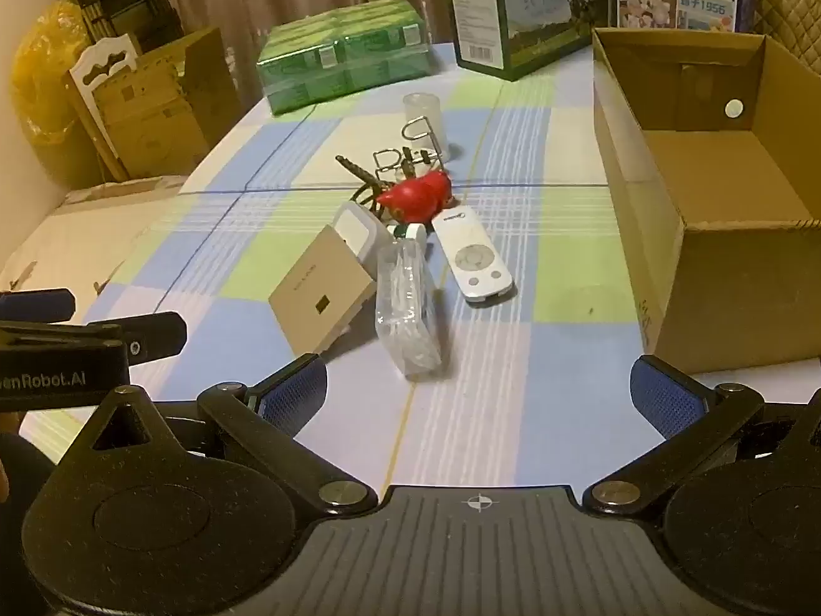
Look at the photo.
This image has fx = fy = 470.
### Is the white remote at (481, 275) more than 0.09 m in width?
no

### From this vantage point, how far off is the white remote at (481, 275) in m? Digits only.
0.366

### The white remote at (481, 275) to the cardboard box at (779, 233), how far in m? Digits only.
0.224

